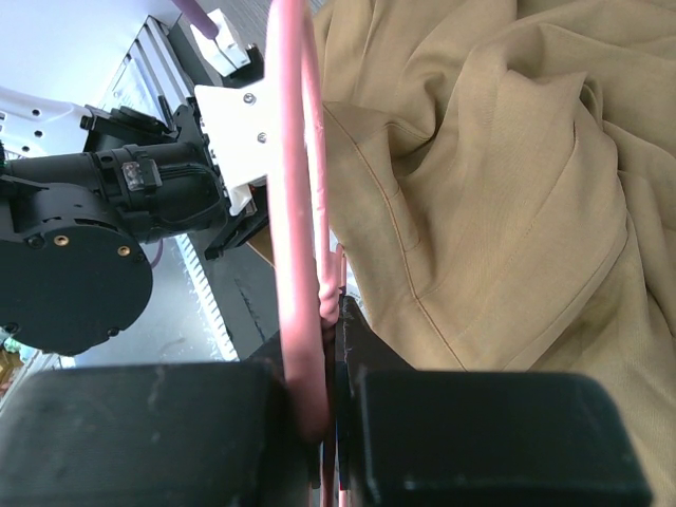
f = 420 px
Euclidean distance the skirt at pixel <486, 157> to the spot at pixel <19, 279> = 22.4 cm.
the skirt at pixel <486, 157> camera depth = 23.1 cm.
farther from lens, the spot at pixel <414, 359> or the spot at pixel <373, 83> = The spot at pixel <373, 83>.
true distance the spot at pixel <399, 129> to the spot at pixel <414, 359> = 15.7 cm.
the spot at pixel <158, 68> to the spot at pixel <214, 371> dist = 70.0 cm.
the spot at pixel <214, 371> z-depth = 3.5 cm.
